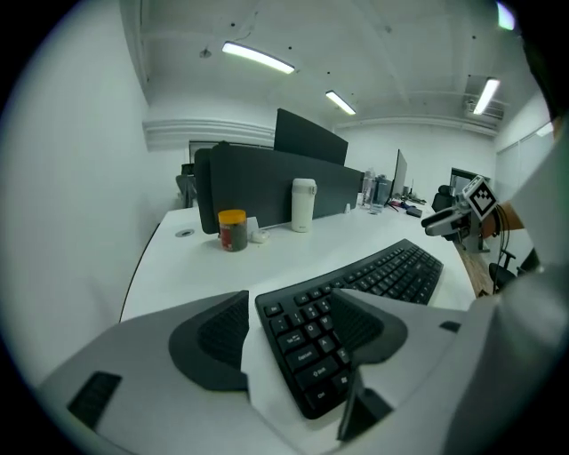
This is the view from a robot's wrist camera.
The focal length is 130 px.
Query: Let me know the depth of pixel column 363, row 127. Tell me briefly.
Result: Measured from the camera, pixel column 363, row 127 is 3.439 metres away.
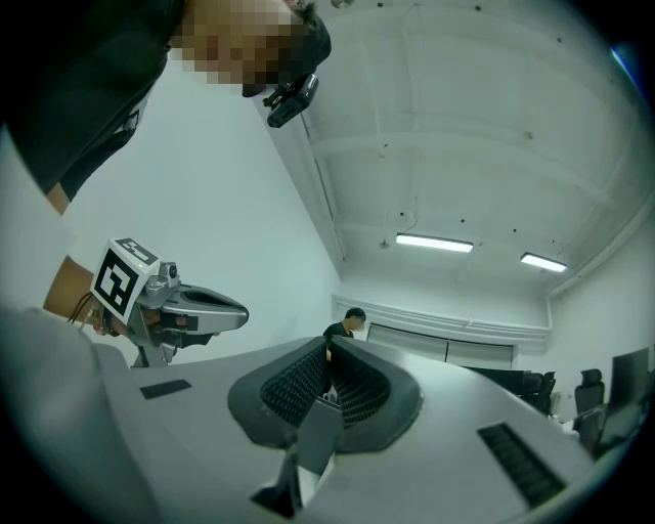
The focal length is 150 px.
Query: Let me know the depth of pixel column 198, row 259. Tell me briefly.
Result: Measured from the camera, pixel column 198, row 259 is 0.815 metres away.
